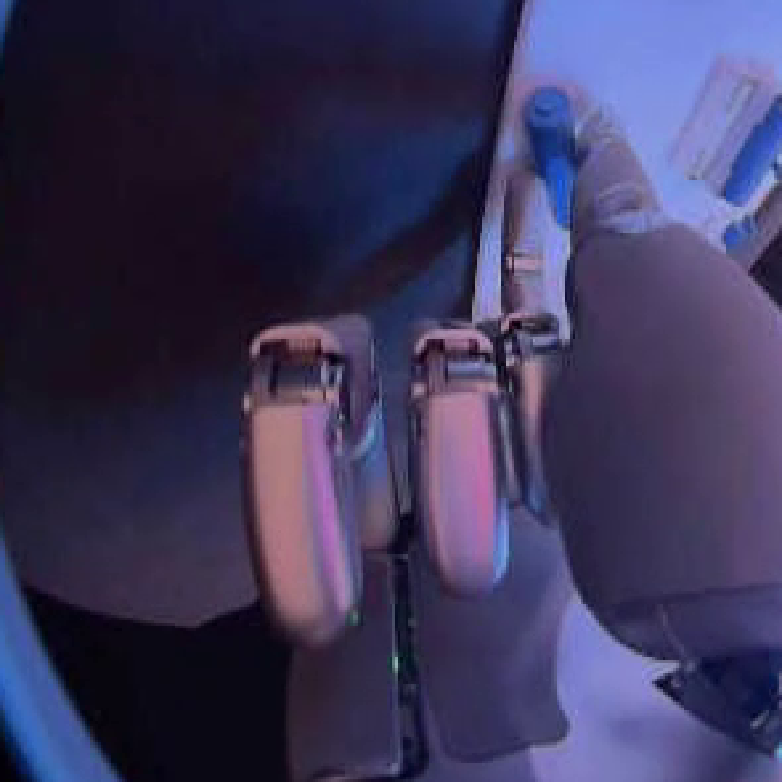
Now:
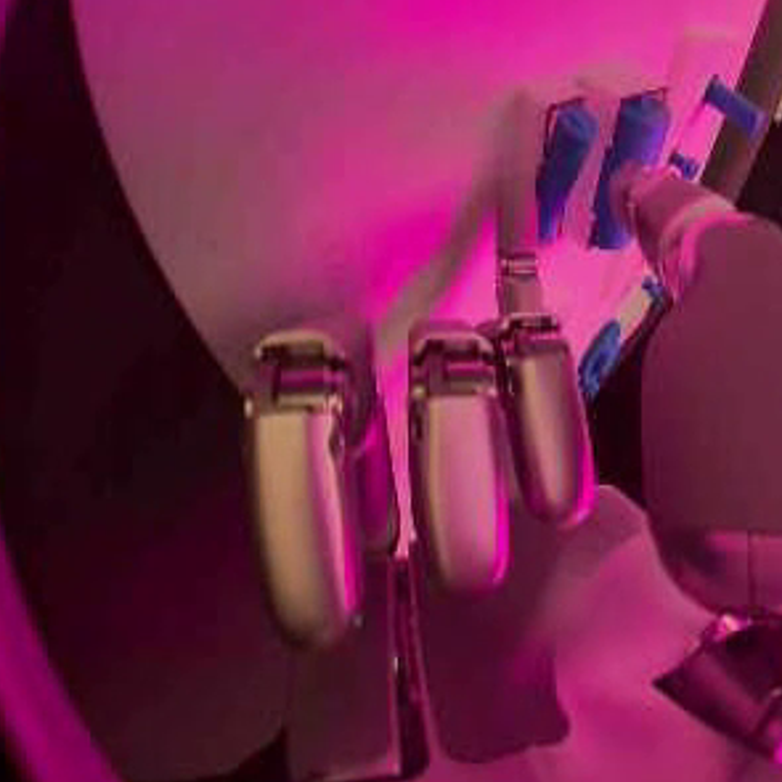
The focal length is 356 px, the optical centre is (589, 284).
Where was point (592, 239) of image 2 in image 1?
[723, 190]
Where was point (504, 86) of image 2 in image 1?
[720, 47]
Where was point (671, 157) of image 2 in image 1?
[773, 161]
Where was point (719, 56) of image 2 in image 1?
out of view
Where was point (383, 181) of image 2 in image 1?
[648, 68]
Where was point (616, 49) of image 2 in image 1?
[771, 55]
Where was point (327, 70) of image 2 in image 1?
out of view
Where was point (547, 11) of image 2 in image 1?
[753, 11]
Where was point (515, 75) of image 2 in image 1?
[726, 44]
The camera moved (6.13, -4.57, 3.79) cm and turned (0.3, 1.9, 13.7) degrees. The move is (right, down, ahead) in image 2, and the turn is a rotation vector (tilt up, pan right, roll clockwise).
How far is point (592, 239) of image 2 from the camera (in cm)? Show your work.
Match in image 1: (723, 190)
Lens distortion: too large to triangulate
Depth by eye ≈ 17.4 cm
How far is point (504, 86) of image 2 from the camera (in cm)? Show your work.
Match in image 1: (720, 47)
Lens distortion: too large to triangulate
Depth by eye ≈ 10.9 cm
